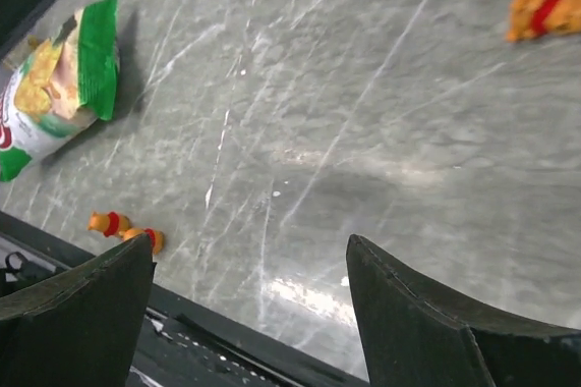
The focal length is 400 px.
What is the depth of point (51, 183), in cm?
62.6
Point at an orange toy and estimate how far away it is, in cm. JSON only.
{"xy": [536, 13], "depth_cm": 26.9}
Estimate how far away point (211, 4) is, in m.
0.475
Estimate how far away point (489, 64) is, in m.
0.300
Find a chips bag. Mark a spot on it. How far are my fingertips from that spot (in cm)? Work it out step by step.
Where the fingertips would meet: at (249, 245), depth ≈ 14.9 cm
Chips bag: at (62, 90), depth ≈ 48.2 cm
Forward = object depth - fingertip depth = 48.2 - 14.9 = 33.3 cm
Right of the fingertips ≈ -23.9 cm
Down from the fingertips ≈ -14.7 cm
Total distance = √(forward² + right² + down²) = √(33.3² + (-23.9)² + (-14.7)²) = 43.5 cm
